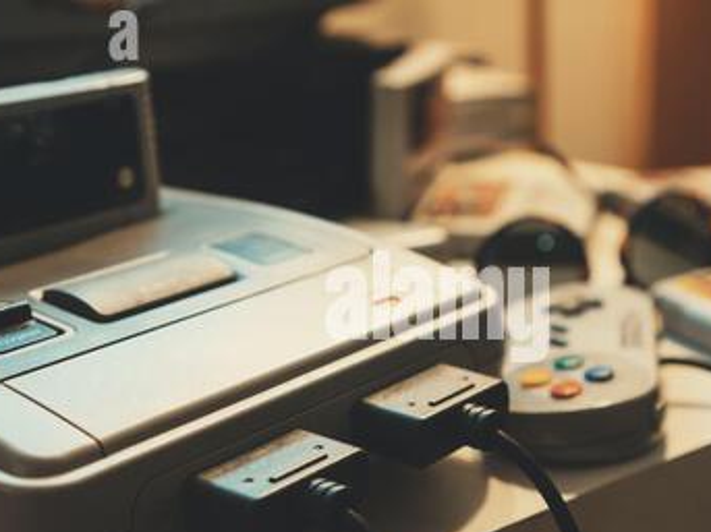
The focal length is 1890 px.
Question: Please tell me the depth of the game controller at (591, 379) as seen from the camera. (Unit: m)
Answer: The game controller at (591, 379) sits about 0.71 meters away.

